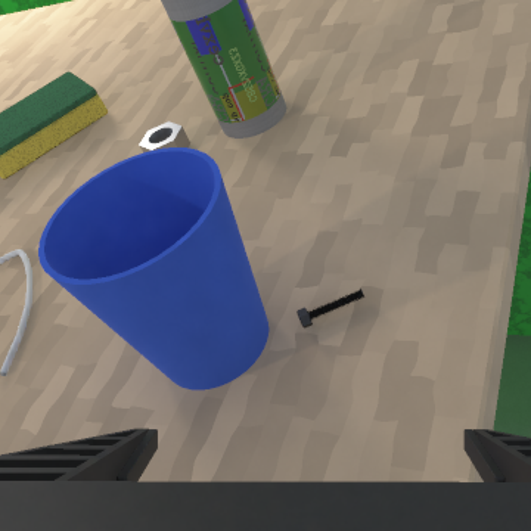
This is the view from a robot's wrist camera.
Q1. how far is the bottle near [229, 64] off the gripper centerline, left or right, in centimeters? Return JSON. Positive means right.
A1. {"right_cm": -5.7}

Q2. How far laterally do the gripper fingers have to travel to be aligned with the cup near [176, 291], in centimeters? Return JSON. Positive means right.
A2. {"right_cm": -5.8}

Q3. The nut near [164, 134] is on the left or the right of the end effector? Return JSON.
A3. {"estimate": "left"}

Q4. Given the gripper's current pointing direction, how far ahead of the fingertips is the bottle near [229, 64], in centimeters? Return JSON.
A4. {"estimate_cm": 31.6}

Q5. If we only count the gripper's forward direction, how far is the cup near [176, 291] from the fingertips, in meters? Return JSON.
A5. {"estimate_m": 0.119}

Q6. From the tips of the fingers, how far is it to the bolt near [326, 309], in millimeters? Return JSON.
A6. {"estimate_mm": 185}

